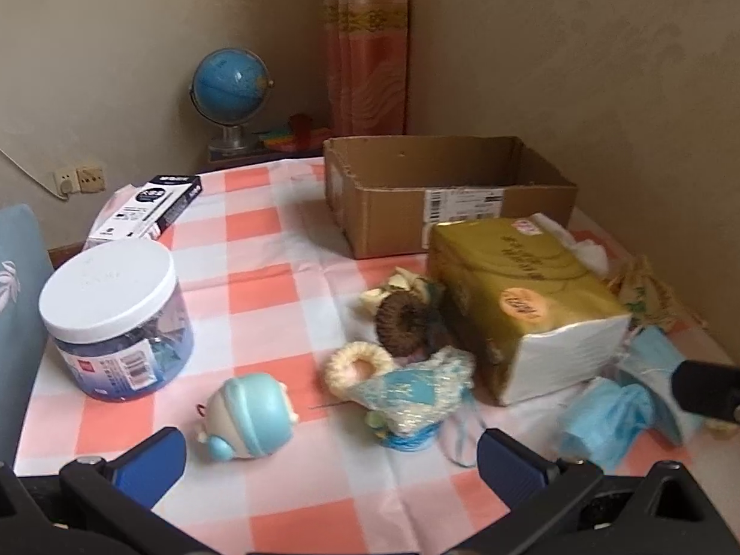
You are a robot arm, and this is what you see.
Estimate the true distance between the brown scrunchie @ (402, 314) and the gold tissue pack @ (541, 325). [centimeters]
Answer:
Approximately 9.9 centimeters.
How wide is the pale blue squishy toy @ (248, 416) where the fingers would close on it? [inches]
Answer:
I'd say 2.0 inches.
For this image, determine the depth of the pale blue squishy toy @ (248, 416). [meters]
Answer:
Roughly 0.221 meters.
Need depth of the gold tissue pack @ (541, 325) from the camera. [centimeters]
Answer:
23.4 centimeters.
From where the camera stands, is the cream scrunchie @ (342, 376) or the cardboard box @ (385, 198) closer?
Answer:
The cream scrunchie sits closer.
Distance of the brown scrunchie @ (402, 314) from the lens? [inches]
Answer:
11.9 inches from the camera.
